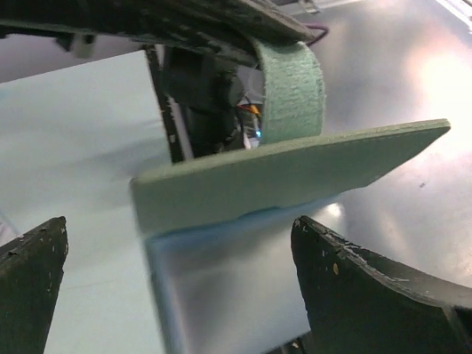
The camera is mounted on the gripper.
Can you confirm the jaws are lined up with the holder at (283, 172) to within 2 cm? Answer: no
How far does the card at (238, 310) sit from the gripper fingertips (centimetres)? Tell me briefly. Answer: Close to 5.8 cm.
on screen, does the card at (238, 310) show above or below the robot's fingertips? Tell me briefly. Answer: The card at (238, 310) appears below the robot's fingertips in the photo.
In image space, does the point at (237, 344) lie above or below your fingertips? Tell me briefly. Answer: The point at (237, 344) appears below the fingertips in the camera image.
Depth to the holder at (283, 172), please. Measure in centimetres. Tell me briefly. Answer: Estimated at 13.1 cm.
